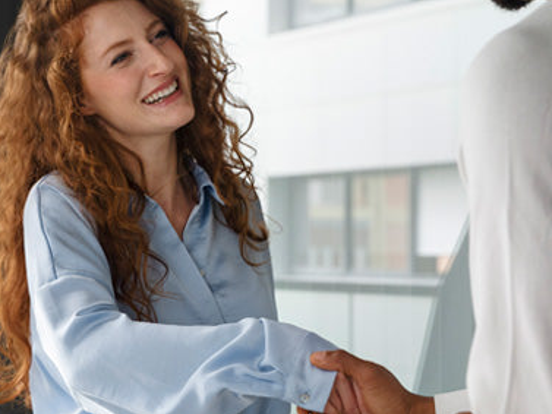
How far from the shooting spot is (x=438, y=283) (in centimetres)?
218

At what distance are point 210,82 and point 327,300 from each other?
0.60 m

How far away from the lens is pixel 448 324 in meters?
2.17

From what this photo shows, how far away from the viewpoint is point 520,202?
37.6 inches

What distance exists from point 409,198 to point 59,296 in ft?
2.70

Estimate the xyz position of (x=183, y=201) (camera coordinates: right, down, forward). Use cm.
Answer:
(-16, -1, 197)

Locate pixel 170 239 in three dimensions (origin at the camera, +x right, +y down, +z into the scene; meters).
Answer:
(-0.17, 0.05, 1.85)

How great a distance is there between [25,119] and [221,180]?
1.18 ft

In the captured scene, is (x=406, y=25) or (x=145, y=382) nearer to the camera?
(x=145, y=382)

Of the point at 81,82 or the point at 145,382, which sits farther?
the point at 81,82

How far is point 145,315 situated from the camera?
1.77 meters

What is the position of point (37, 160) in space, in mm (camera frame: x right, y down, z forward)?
(-404, -79, 1912)

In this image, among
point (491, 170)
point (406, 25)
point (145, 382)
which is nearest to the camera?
point (491, 170)

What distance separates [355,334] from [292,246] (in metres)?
0.29

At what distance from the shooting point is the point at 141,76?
6.16ft

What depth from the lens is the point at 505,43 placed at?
99cm

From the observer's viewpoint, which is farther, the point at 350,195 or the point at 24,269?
the point at 350,195

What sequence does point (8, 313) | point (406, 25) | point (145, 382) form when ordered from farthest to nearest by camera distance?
point (406, 25), point (8, 313), point (145, 382)

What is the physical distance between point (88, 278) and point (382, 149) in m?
0.82

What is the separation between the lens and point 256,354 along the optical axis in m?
1.53

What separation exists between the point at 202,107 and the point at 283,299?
64cm

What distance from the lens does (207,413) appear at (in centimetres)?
152

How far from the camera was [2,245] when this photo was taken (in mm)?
1914
